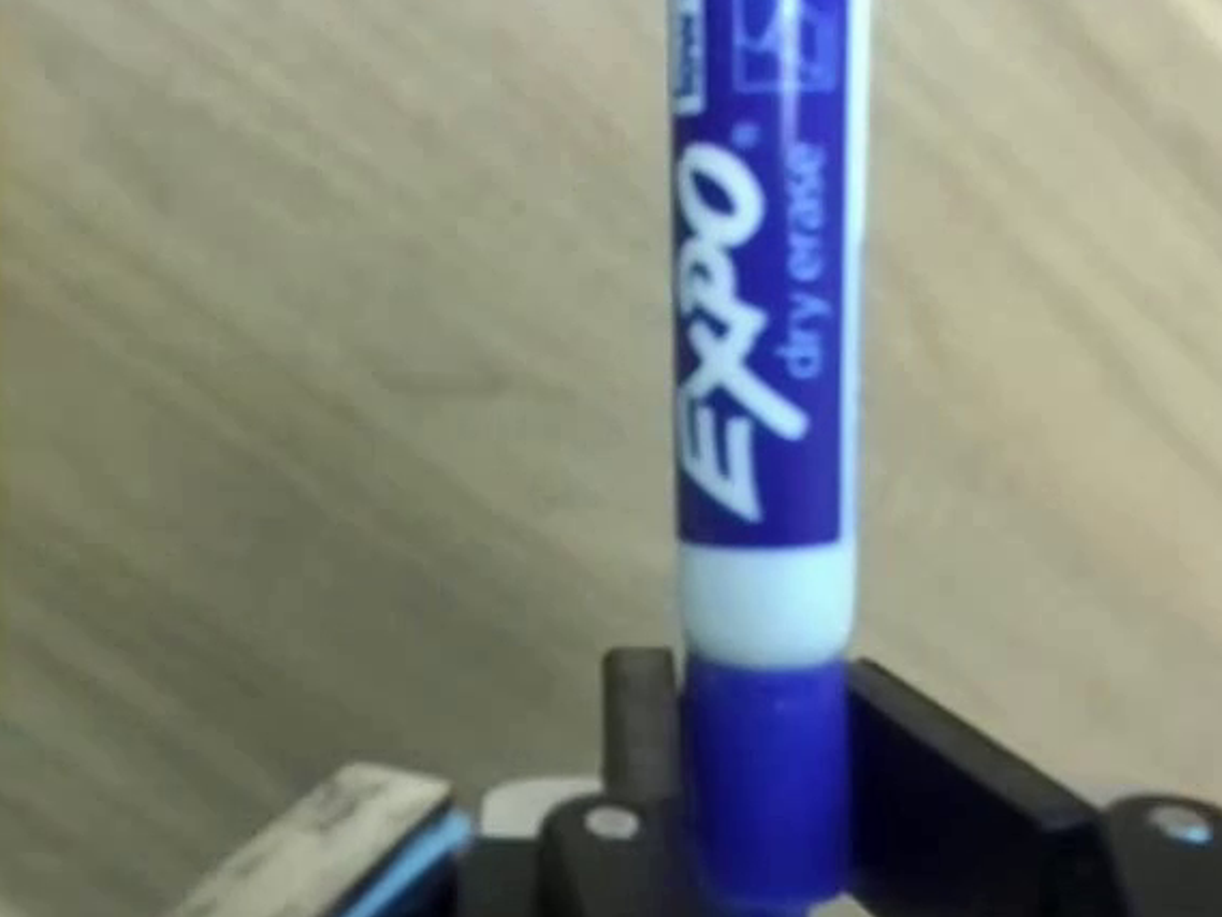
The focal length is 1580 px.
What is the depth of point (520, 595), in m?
0.363
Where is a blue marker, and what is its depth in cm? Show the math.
Location: (782, 495)
Edge pixels: (677, 379), (855, 379)
Span in pixels = 855 - 677 = 178 px
Real span ~ 1.7 cm
Depth = focal length * real span / span in pixels = 1580 * 1.7 / 178 = 15.1 cm
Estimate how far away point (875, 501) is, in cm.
35.8
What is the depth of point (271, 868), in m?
0.118
